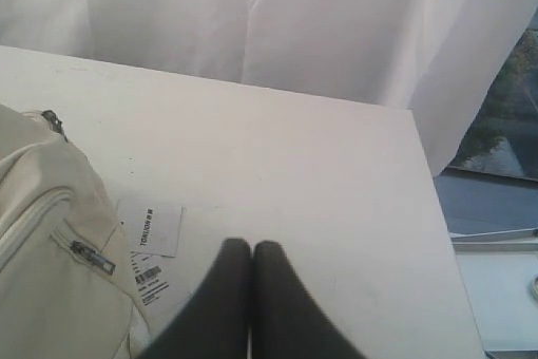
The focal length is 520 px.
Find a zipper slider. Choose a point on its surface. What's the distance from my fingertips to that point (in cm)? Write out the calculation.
Where the fingertips would meet: at (249, 279), depth ~ 12.0 cm
Zipper slider: at (92, 256), depth ~ 43.3 cm
Ahead = object depth - fingertip depth = 43.3 - 12.0 = 31.3 cm
Right of the fingertips ~ -13.2 cm
Down from the fingertips ~ 6.4 cm
Straight-line distance = sqrt(ahead**2 + right**2 + down**2) = sqrt(31.3**2 + (-13.2)**2 + 6.4**2) = 34.6 cm
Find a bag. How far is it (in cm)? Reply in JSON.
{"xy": [29, 317], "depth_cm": 35.6}
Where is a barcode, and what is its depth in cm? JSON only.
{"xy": [153, 271], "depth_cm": 51.5}
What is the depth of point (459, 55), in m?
0.775
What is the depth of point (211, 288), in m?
0.092
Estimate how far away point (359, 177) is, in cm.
65.7
